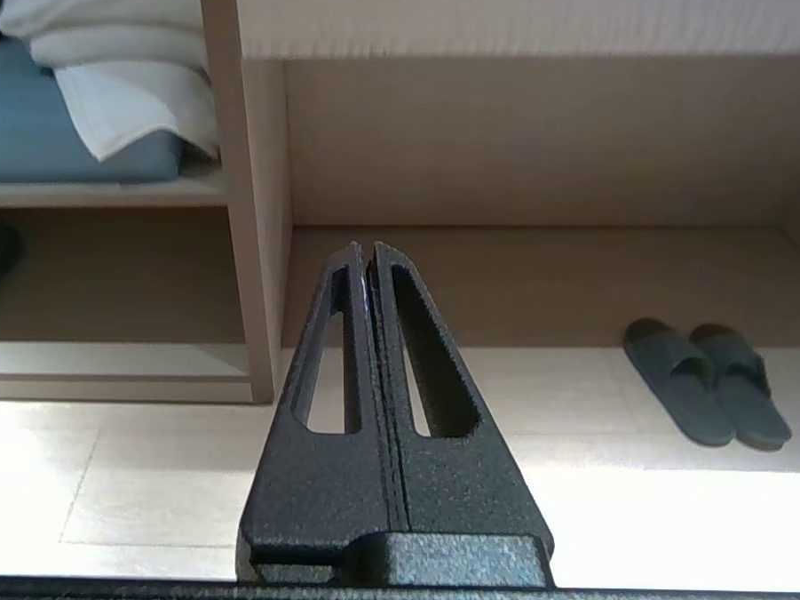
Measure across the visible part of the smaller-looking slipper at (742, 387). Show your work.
Actual size ≈ 24.6 cm
Opposite edges: (715, 324), (770, 450)
Size in the image = √((770 − 715)² + (450 − 324)²) = 137 px
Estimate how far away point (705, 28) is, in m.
0.584
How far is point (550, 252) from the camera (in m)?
1.283
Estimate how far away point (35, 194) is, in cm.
72.7
